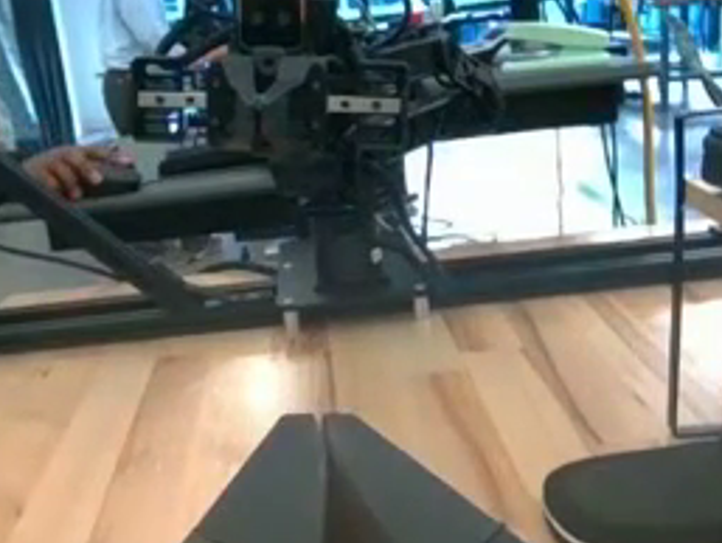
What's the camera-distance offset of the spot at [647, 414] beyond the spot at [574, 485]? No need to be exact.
10 cm behind.
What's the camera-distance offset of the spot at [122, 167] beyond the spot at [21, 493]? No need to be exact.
58 cm behind.
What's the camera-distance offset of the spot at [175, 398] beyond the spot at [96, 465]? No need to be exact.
9 cm behind.
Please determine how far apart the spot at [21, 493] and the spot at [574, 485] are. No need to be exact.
The distance is about 31 cm.
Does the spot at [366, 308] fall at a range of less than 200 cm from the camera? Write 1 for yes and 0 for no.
1
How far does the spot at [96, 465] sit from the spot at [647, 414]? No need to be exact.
Straight line: 33 cm.
